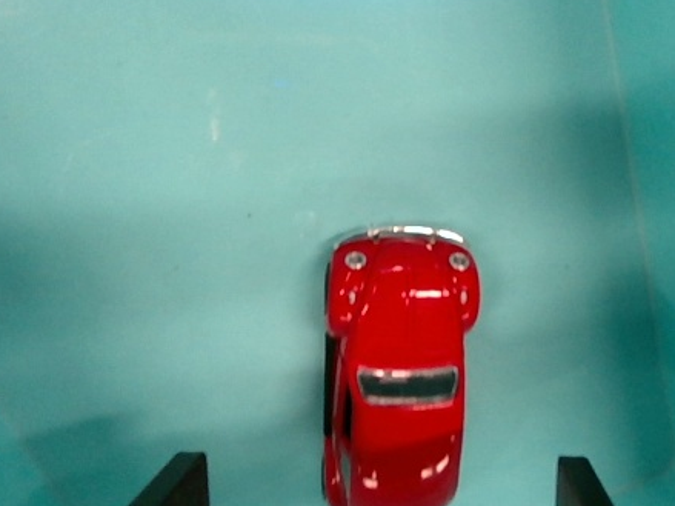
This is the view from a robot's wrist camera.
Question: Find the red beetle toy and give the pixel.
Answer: (399, 389)

